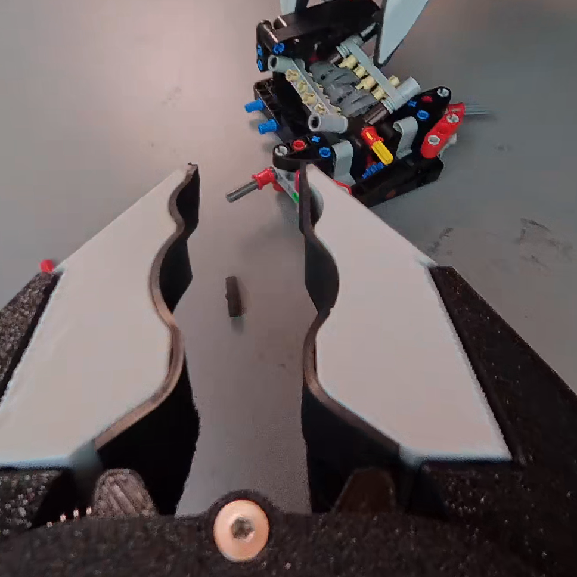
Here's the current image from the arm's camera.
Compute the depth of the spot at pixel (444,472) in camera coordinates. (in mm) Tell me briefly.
Looking through the camera, the spot at pixel (444,472) is about 67 millimetres away.
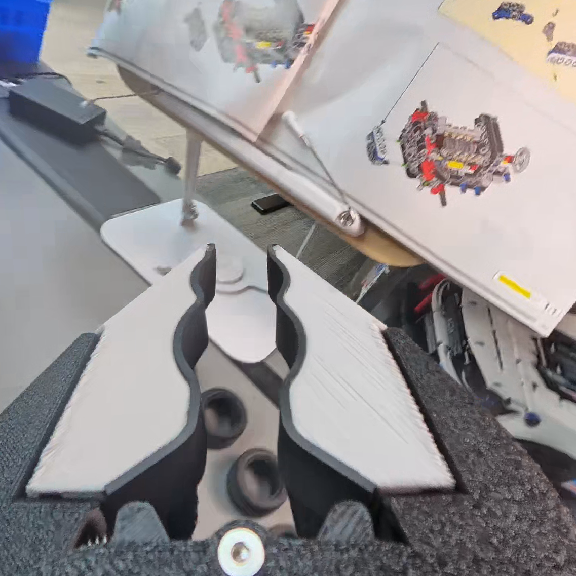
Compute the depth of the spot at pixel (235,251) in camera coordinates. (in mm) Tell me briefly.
Looking through the camera, the spot at pixel (235,251) is about 490 millimetres away.
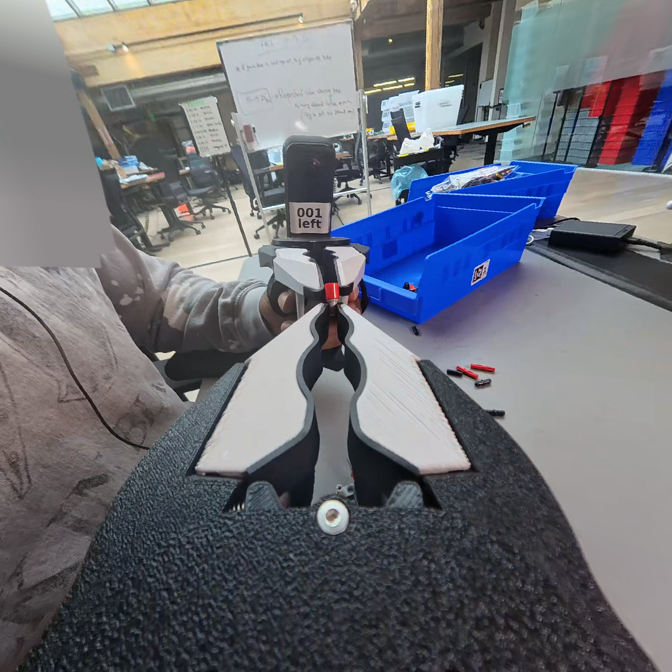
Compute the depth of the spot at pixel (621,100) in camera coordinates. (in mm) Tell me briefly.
Looking through the camera, the spot at pixel (621,100) is about 3466 millimetres away.
